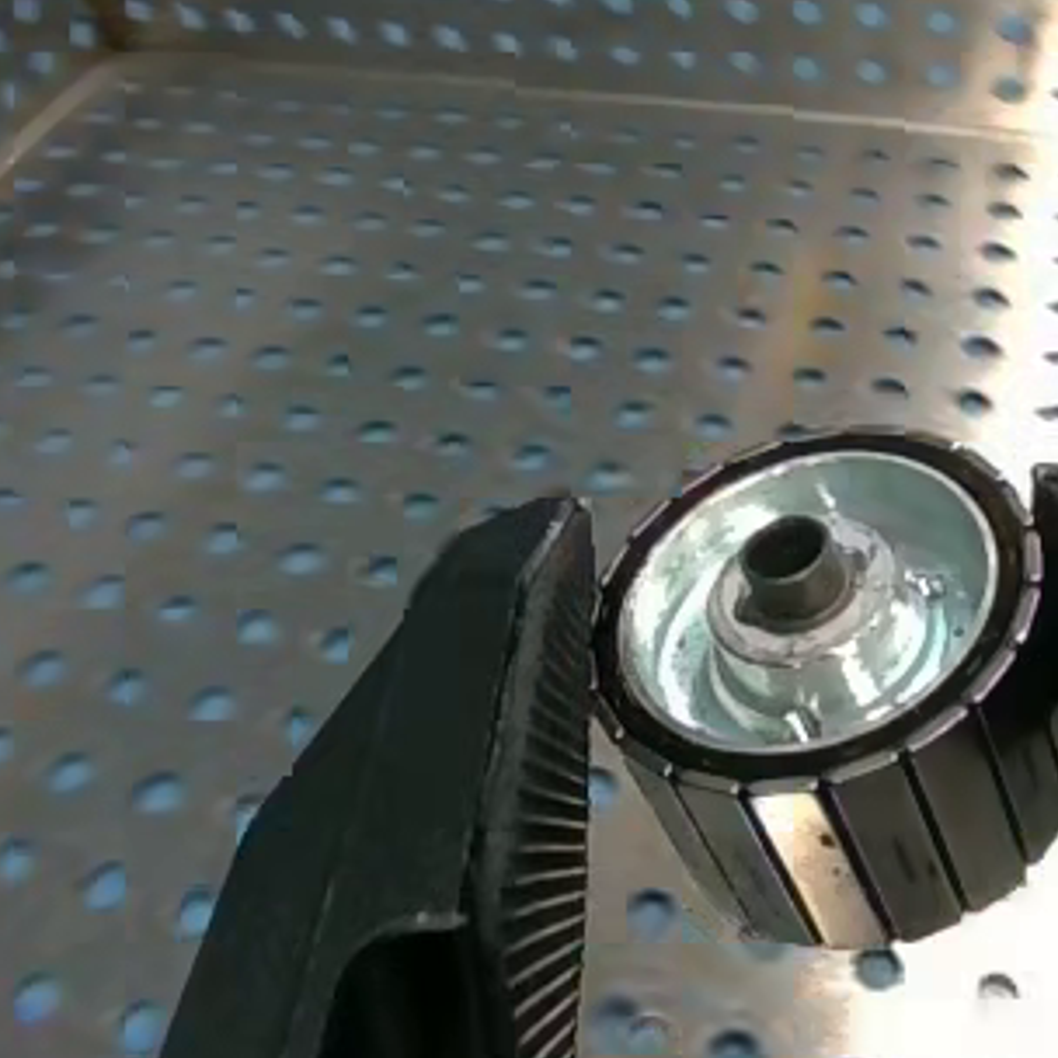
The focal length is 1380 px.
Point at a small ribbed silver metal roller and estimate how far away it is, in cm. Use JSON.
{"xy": [833, 711], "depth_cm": 8.9}
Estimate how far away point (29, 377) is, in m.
0.29
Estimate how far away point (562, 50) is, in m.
0.34
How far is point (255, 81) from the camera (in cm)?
36.5
